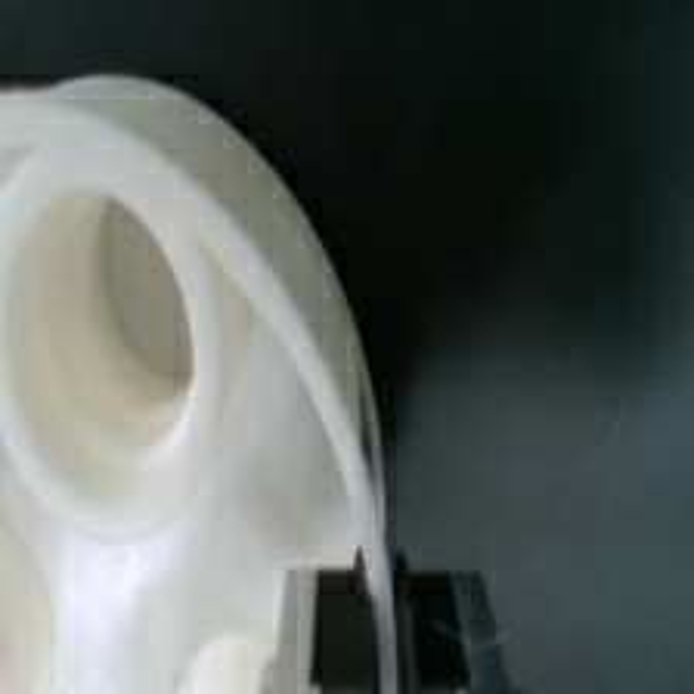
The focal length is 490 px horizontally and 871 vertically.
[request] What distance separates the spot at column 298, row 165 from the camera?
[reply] 94 millimeters.
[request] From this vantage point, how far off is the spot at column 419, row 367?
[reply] 100 millimeters.
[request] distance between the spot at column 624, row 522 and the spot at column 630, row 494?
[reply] 4 millimeters.
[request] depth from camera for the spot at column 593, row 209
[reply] 93 millimeters.
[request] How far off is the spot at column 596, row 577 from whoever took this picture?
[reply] 108 millimeters.
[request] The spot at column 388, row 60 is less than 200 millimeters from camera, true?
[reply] Yes.
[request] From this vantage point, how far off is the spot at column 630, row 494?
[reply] 104 millimeters.
